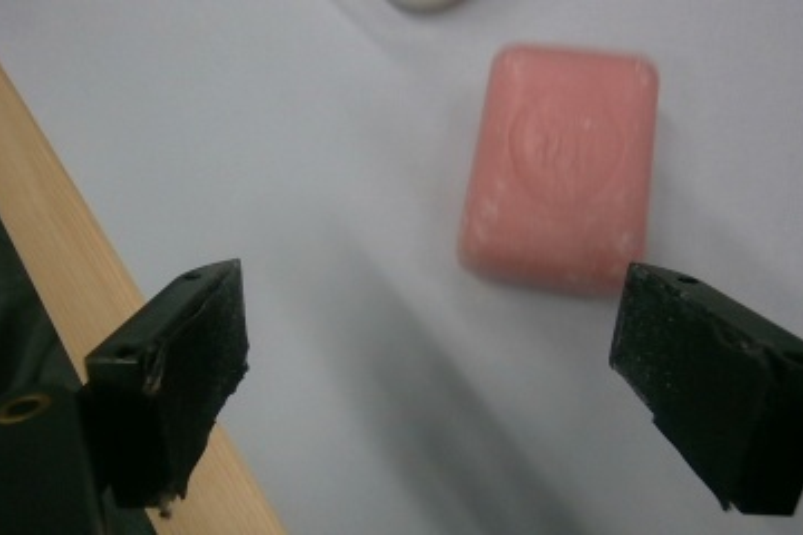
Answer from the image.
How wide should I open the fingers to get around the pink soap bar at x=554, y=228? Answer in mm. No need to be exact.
51 mm
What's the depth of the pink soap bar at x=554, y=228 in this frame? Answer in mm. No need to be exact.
140 mm
